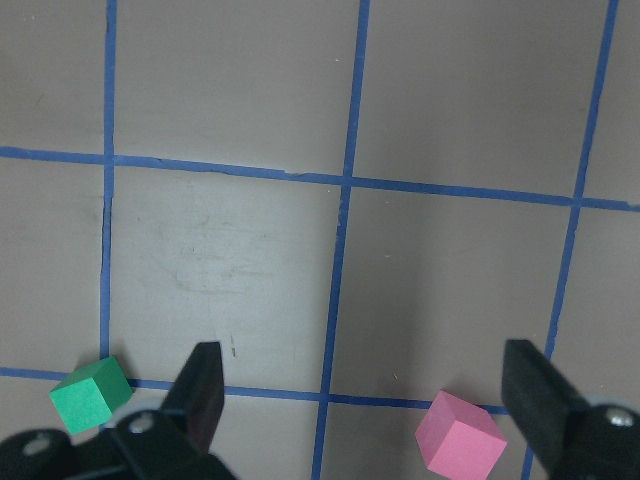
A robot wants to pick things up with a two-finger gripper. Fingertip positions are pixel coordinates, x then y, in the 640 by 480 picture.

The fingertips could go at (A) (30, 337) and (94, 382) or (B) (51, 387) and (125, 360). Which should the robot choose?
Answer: B

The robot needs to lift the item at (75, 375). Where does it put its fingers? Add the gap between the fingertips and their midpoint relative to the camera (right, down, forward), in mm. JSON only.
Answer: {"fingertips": [[65, 367], [127, 411]], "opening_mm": 77, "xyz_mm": [-237, 156, 478]}

